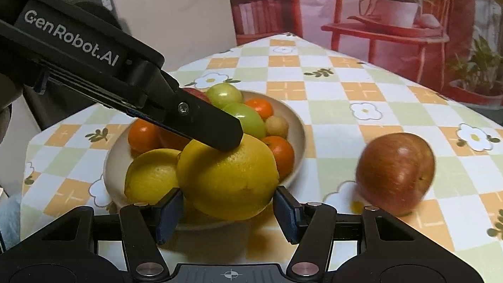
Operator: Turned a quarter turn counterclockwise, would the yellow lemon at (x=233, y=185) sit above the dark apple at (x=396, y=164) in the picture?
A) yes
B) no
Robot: B
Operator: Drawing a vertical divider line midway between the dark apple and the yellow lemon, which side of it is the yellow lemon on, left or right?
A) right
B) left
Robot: B
